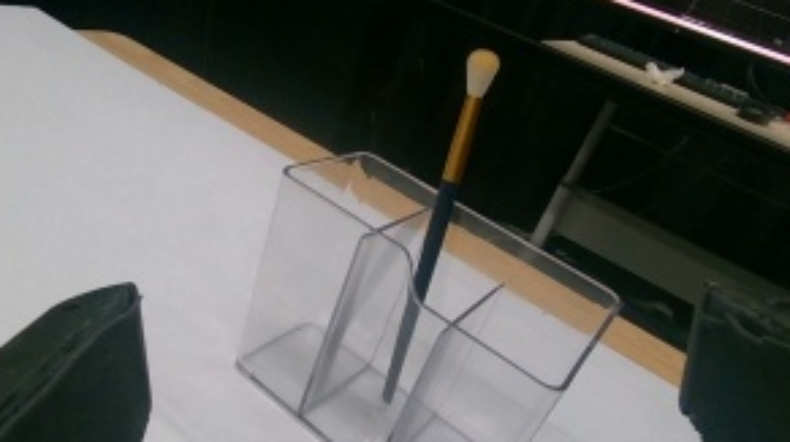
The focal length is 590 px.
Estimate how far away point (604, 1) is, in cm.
147.5
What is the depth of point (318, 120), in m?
1.692
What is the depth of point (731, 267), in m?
1.535
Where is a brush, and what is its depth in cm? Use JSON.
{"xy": [446, 199], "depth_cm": 24.8}
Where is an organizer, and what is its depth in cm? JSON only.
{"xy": [329, 310], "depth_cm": 23.3}
